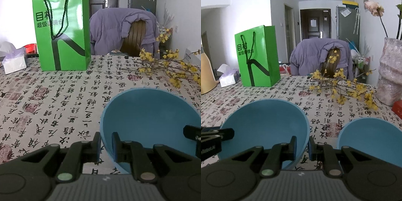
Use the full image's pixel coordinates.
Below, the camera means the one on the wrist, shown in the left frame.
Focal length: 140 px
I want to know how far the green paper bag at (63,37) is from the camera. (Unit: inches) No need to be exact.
Estimated at 17 in.

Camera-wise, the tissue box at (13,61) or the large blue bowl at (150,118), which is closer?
The large blue bowl is closest.

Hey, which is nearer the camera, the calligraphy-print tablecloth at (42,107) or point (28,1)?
the calligraphy-print tablecloth at (42,107)

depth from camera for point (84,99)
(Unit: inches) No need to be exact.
About 15 in.

